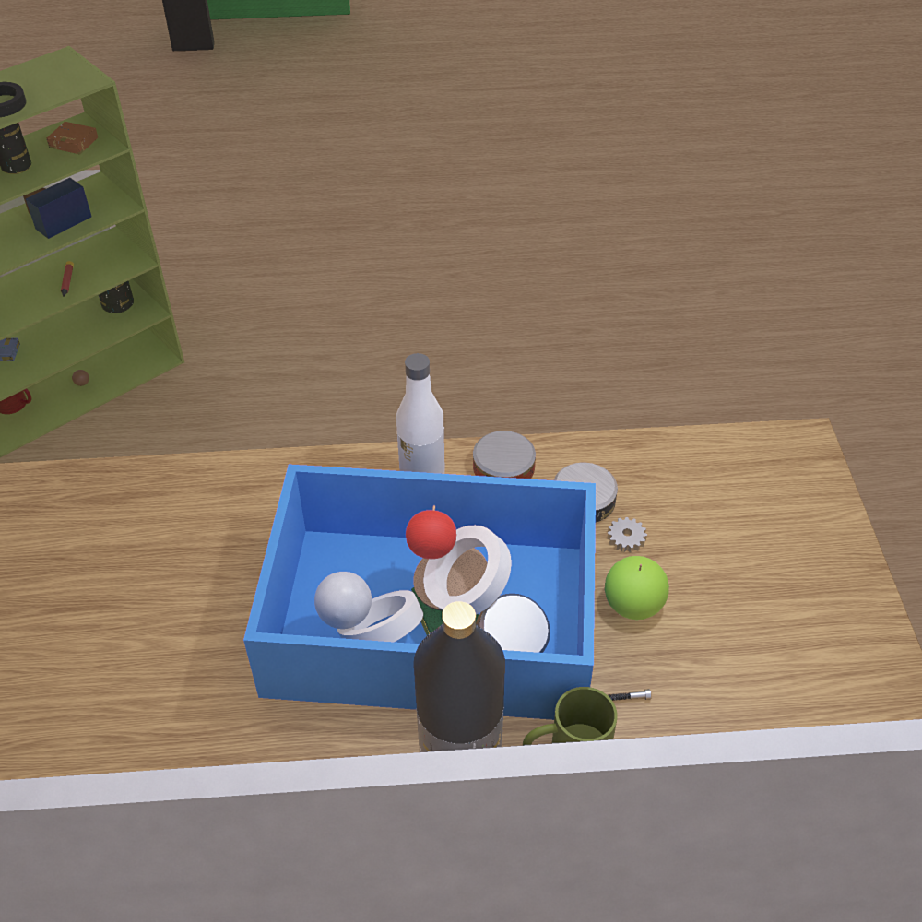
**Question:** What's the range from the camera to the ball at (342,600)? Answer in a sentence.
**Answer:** From the lens, the ball at (342,600) is about 4.3 ft away.

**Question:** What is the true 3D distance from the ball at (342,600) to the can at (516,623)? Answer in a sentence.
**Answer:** The vector from the ball at (342,600) to the can at (516,623) has a length of 0.7 ft.

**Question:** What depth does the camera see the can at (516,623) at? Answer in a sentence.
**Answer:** The can at (516,623) appears at a camera distance of 4.4 ft.

